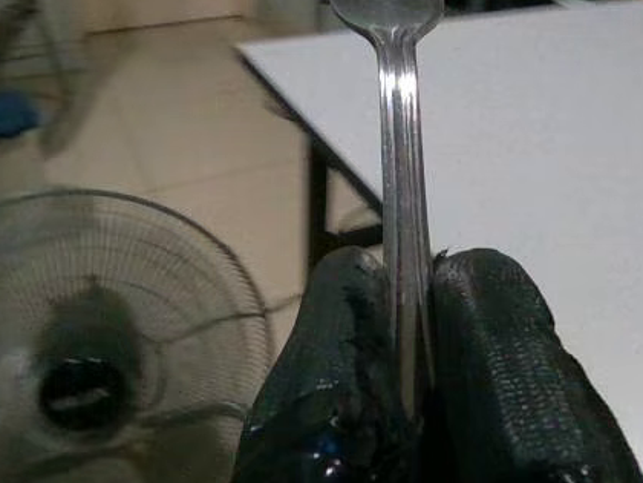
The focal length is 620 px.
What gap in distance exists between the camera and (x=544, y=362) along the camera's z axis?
64 millimetres

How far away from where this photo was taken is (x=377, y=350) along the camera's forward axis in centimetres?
7.1

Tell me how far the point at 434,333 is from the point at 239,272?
672mm

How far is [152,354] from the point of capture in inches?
29.94

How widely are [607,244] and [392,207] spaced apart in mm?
287

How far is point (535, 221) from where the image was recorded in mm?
362

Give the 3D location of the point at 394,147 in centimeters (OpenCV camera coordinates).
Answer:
(1.3, -1.6, 10.7)

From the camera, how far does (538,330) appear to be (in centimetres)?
6.8

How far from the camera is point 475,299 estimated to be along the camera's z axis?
0.074 metres

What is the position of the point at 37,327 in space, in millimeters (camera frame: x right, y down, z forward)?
(-313, 95, 712)

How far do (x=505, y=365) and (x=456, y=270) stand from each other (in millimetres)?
20

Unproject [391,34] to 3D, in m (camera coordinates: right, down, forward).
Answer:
(0.014, -0.042, 0.123)

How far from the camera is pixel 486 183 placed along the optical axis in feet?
1.305

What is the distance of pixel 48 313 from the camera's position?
716 mm

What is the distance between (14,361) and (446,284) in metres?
0.721

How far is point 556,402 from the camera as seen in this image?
0.060 m

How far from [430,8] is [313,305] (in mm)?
76
